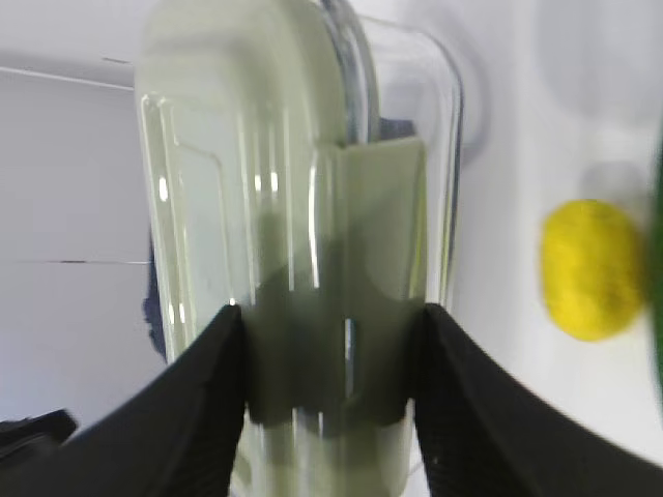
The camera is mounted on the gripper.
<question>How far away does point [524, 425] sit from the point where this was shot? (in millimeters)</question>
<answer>71 millimeters from the camera.</answer>
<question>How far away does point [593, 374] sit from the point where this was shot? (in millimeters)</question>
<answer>292 millimeters from the camera.</answer>
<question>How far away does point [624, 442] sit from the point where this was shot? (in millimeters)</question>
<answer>273 millimeters from the camera.</answer>
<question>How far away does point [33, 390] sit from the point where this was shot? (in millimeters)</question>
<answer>892 millimeters from the camera.</answer>
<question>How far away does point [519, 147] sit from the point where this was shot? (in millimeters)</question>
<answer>348 millimeters from the camera.</answer>
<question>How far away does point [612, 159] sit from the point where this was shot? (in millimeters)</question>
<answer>285 millimeters from the camera.</answer>
